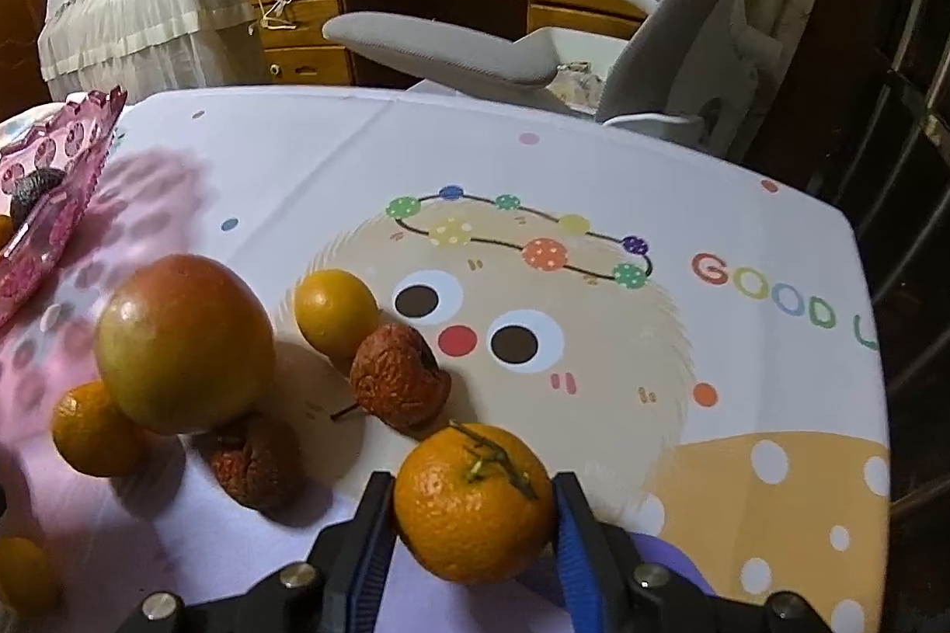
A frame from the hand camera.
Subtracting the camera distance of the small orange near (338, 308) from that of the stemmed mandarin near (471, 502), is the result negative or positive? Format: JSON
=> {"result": "negative"}
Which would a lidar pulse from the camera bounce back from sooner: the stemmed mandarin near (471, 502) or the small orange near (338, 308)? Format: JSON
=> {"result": "the stemmed mandarin"}
